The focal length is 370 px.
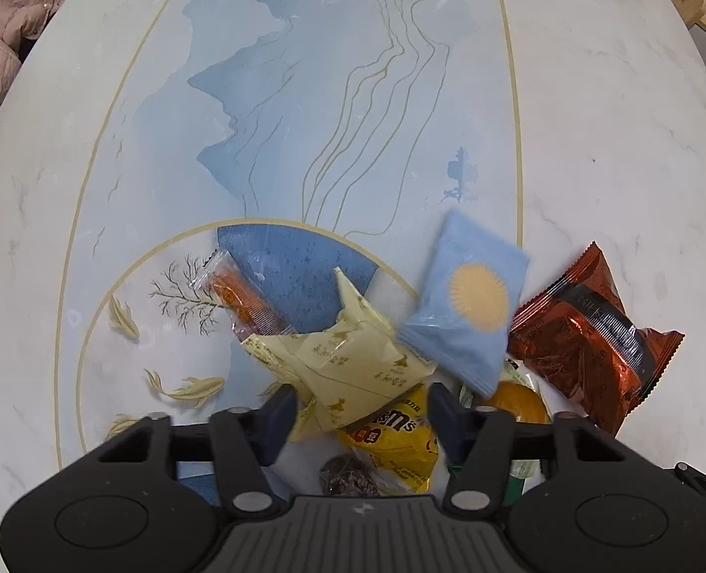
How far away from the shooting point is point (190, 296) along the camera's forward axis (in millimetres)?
199

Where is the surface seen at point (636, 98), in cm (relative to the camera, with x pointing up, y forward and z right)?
(17.3, 22.7, 25.1)

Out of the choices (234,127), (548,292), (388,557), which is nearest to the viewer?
(388,557)

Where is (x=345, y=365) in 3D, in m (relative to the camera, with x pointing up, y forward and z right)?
(-0.034, 0.158, -0.003)

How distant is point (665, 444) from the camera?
193 millimetres

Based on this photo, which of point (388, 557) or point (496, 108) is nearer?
point (388, 557)

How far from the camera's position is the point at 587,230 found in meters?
0.210

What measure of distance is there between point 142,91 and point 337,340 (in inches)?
9.08

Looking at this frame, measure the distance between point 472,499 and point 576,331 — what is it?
5.66 inches

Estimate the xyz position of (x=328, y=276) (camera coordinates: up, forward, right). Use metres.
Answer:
(0.006, 0.203, -0.013)

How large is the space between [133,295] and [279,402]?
5.53 inches

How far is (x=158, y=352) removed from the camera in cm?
19.5

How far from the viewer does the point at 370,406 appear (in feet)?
0.525

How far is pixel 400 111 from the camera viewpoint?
21.6 cm

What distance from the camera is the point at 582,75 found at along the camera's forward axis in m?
0.227

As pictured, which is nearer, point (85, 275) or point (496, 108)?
point (85, 275)

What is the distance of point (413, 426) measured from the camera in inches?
6.41

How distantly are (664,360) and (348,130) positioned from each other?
0.753ft

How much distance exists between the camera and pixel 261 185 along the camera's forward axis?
0.208m

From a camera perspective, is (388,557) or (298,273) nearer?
(388,557)

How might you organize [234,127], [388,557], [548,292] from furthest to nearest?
[234,127], [548,292], [388,557]

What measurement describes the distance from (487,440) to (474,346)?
0.093 meters

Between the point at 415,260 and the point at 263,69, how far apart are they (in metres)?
0.166
